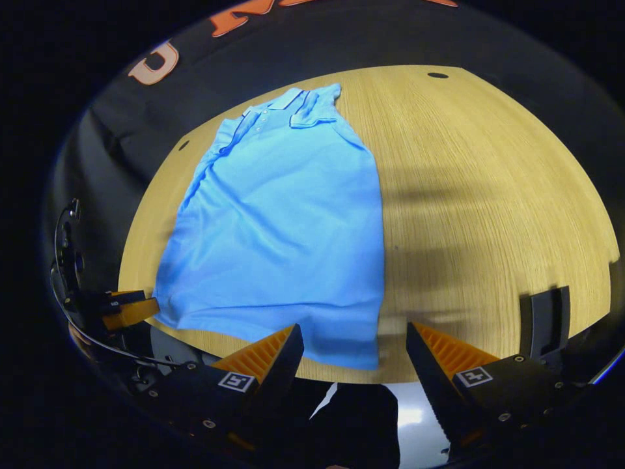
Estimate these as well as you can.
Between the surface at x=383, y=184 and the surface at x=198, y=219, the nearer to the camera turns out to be the surface at x=383, y=184.
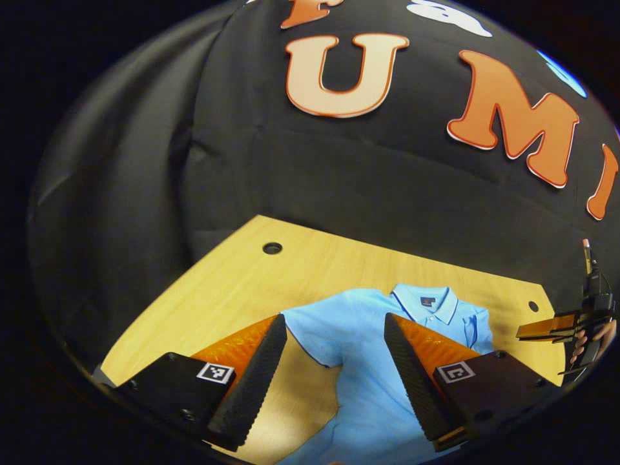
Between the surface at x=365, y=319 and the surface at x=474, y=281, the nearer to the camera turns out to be the surface at x=365, y=319.
